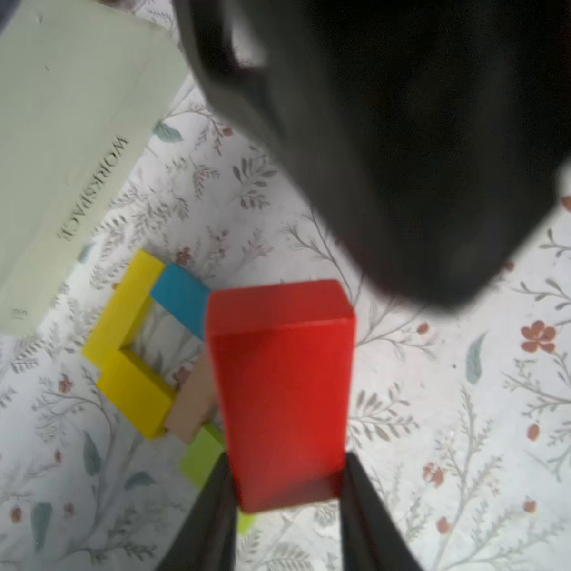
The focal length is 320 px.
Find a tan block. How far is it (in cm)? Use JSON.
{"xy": [196, 401], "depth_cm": 21.6}
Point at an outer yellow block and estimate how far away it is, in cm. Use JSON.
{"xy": [135, 389], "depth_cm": 22.8}
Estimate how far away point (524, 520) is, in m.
0.174
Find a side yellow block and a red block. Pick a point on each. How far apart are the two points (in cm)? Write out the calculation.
Side yellow block: at (116, 329), depth ≈ 24.1 cm
Red block: at (278, 331), depth ≈ 6.6 cm
Difference across the image ≈ 12.8 cm
Depth difference = 24.1 - 6.6 = 17.5 cm
Straight-line distance = sqrt(difference across the image^2 + depth difference^2) = sqrt(12.8^2 + 17.5^2) = 21.7 cm
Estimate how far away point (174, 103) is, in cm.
28.8
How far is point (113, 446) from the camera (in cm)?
23.9
